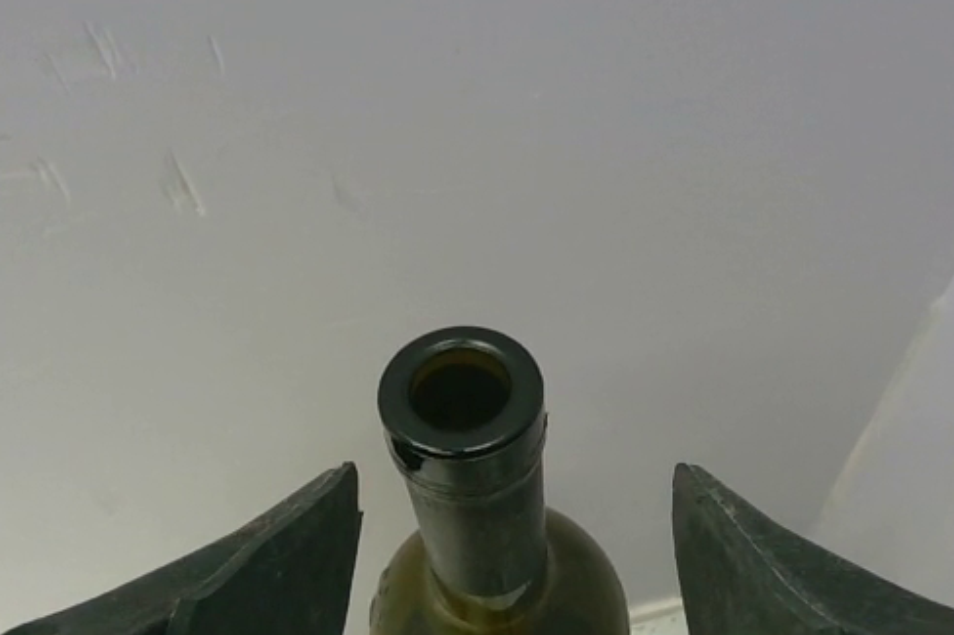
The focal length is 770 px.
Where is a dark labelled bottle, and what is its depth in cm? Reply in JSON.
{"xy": [501, 614], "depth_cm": 18.5}
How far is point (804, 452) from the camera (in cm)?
33.0
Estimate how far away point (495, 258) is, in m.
0.214
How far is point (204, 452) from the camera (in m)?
0.251
